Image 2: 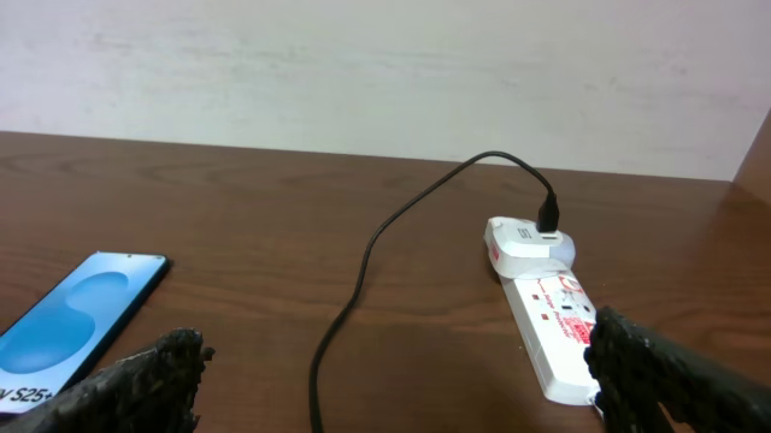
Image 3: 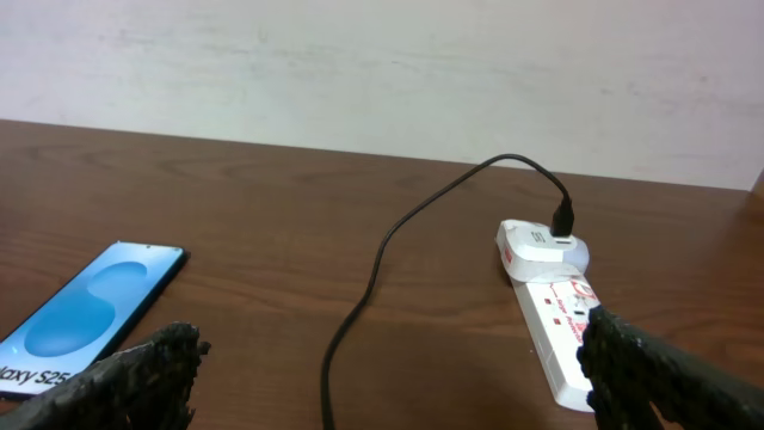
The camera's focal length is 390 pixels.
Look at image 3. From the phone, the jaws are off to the right as seen in the photo.
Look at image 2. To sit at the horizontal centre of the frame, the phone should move right.
